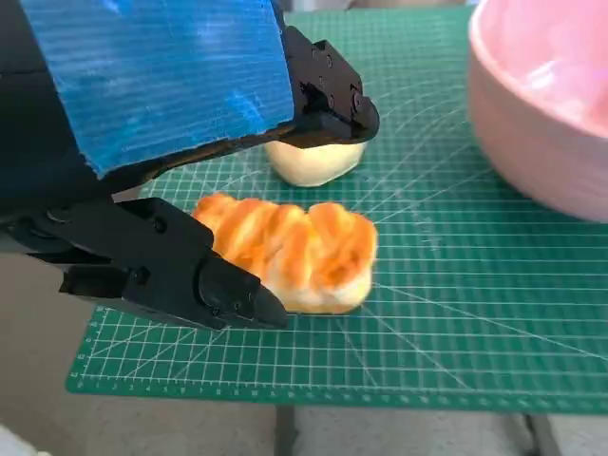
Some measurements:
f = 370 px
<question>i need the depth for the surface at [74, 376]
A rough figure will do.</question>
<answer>20cm</answer>
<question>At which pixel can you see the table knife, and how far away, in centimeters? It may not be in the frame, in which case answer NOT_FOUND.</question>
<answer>NOT_FOUND</answer>
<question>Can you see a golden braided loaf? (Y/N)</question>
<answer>Y</answer>
